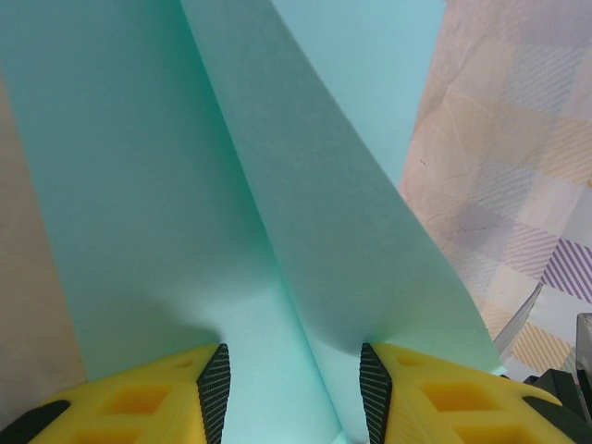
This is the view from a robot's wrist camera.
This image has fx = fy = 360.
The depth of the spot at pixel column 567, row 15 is 17 centimetres.
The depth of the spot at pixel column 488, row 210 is 21 centimetres.
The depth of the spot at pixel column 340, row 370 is 11 centimetres.
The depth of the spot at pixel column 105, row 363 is 7 centimetres.
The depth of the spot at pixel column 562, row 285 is 59 centimetres.
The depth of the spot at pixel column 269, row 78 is 6 centimetres.
